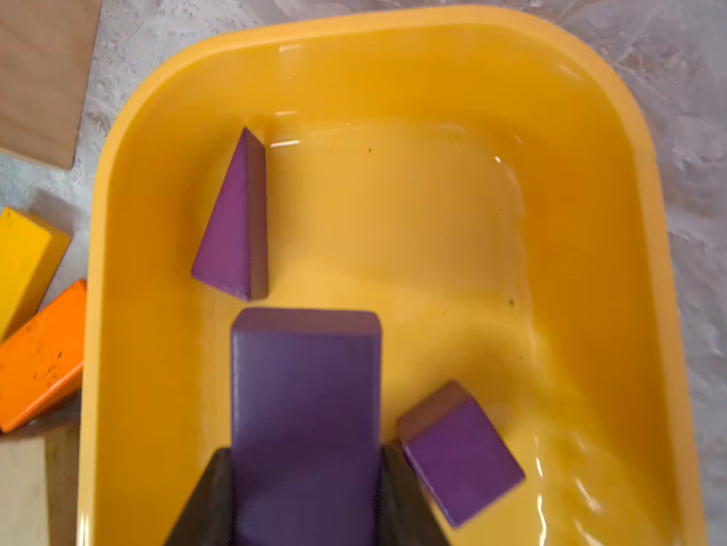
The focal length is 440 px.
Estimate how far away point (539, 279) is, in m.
0.169
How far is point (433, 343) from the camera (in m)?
0.178
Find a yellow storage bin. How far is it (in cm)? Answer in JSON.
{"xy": [464, 184], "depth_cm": 18.2}
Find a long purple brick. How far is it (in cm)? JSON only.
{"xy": [305, 443], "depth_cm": 8.2}
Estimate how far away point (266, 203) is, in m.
0.192
